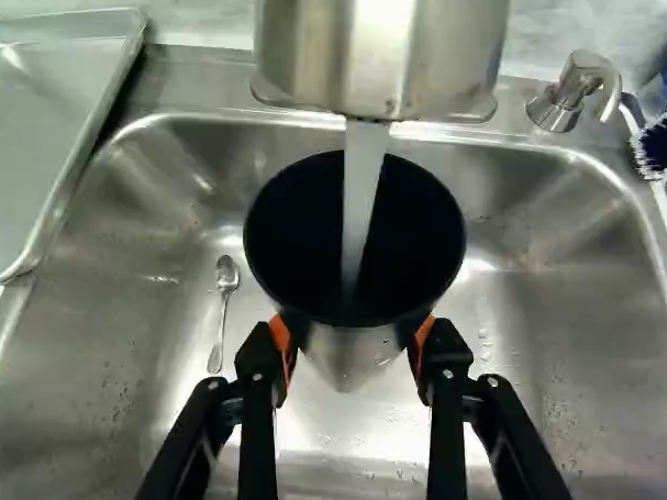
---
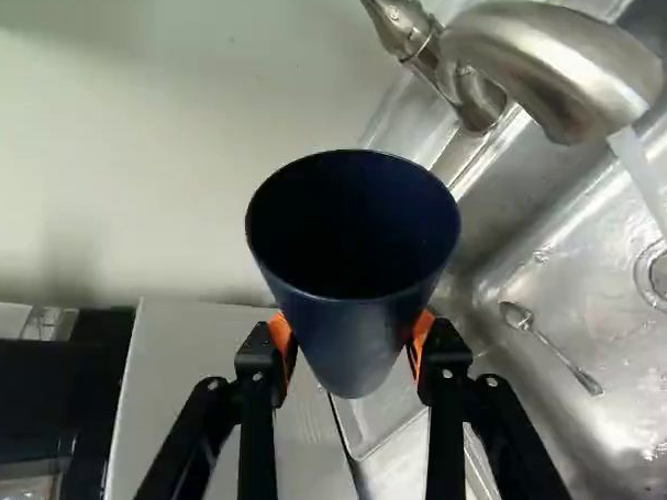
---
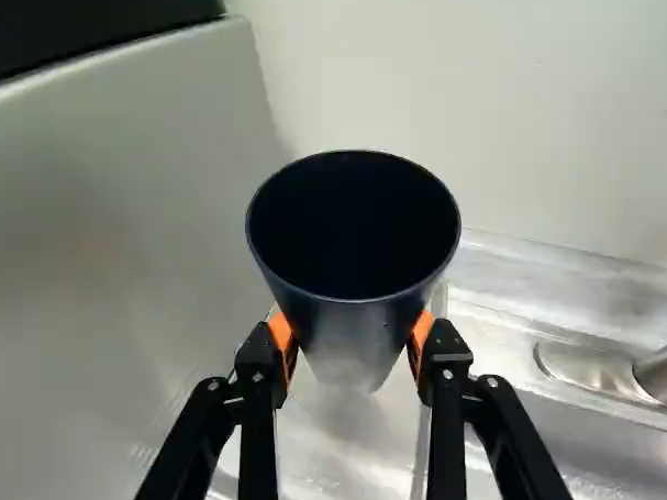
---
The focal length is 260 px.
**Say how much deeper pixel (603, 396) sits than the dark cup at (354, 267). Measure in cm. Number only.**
11.5

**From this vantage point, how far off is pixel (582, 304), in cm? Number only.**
33.0

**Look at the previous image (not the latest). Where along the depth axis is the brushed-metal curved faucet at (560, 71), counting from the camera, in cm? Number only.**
11.8

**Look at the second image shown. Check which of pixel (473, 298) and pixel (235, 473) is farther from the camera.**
pixel (473, 298)

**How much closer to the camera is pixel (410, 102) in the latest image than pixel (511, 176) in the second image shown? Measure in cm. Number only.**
7.5

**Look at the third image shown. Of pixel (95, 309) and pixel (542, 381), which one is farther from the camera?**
pixel (542, 381)

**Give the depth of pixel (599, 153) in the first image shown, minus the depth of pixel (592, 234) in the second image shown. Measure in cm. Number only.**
-12.4

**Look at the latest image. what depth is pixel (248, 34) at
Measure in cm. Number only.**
23.0

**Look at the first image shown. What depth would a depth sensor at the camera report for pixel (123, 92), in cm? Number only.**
29.5

